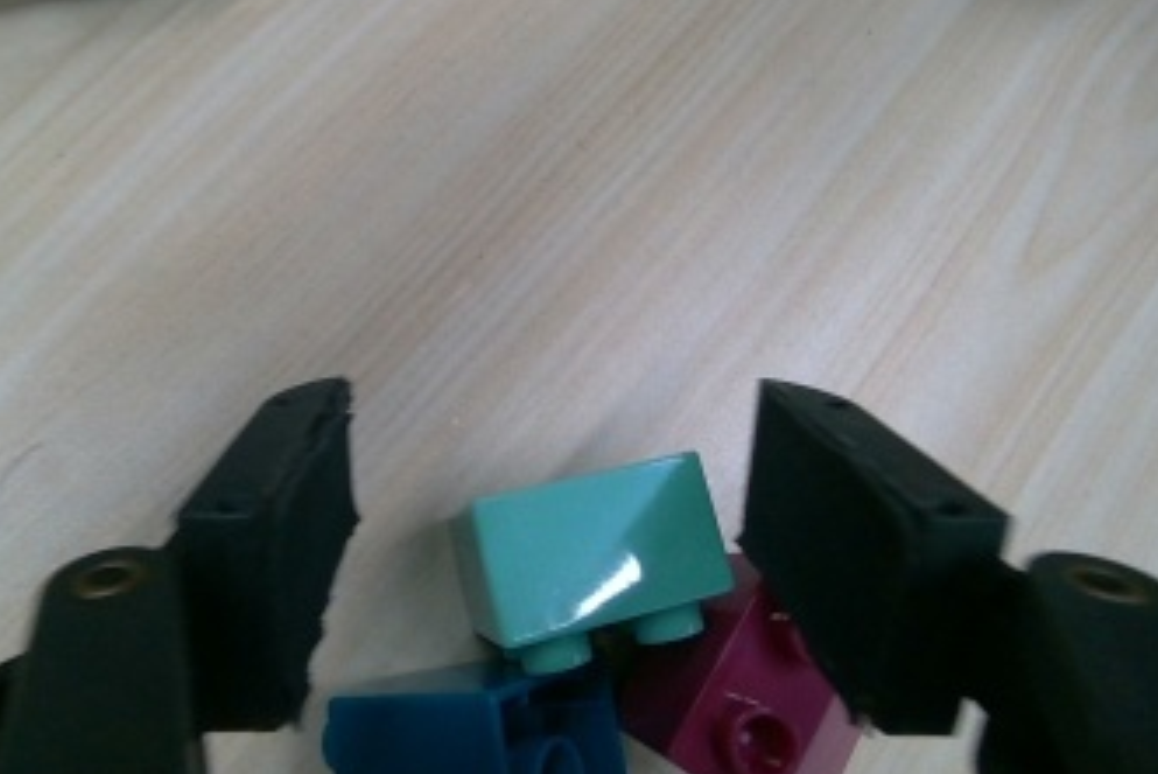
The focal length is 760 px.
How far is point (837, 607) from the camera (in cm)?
7.8
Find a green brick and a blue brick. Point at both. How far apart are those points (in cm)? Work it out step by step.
Green brick: pixel (592, 548), depth ≈ 9.7 cm
Blue brick: pixel (474, 751), depth ≈ 9.4 cm
Gap in the image plane ≈ 2.9 cm
Depth gap = 9.7 - 9.4 = 0.3 cm
Distance = √(gap in the image plane² + depth gap²) = √(2.9² + 0.3²) = 2.9 cm
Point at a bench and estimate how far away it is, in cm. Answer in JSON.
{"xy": [620, 190], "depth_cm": 14.5}
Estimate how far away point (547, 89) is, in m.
0.149
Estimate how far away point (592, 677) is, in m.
0.113
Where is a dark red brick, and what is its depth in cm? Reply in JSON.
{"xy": [743, 723], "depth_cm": 9.6}
